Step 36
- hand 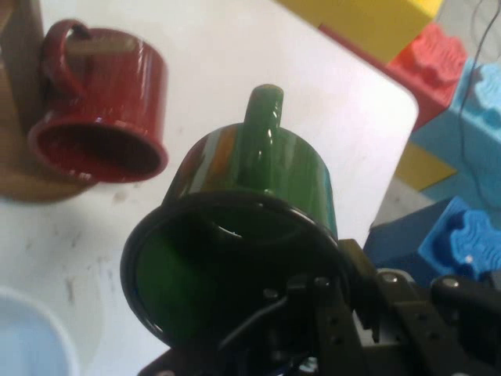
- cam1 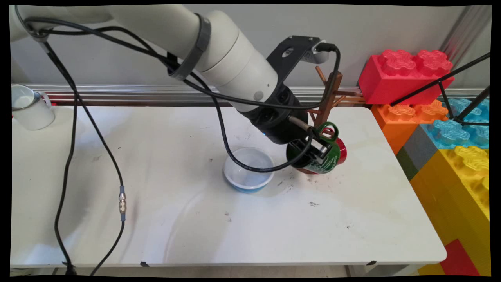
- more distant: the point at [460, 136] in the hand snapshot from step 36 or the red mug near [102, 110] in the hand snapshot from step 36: The point at [460, 136] in the hand snapshot from step 36
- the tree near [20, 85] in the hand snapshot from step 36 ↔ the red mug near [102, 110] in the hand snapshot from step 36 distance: 6.1cm
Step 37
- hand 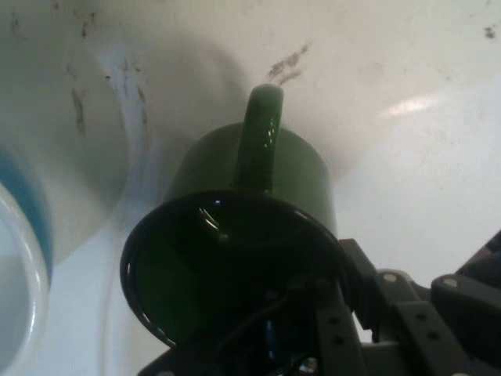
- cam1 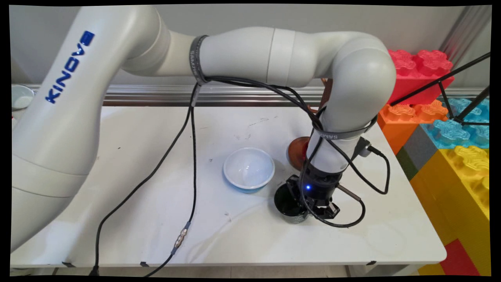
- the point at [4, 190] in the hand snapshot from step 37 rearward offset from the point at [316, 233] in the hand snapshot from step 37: 5.2cm
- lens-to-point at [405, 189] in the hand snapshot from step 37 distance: 26.2cm
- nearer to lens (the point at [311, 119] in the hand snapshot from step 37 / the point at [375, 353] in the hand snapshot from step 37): The point at [375, 353] in the hand snapshot from step 37
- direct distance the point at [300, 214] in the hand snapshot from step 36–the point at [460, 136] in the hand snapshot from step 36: 96.9cm
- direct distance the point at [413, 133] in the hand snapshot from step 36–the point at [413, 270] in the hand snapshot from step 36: 35.9cm
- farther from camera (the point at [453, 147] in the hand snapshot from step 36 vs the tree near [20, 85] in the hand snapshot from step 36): The point at [453, 147] in the hand snapshot from step 36
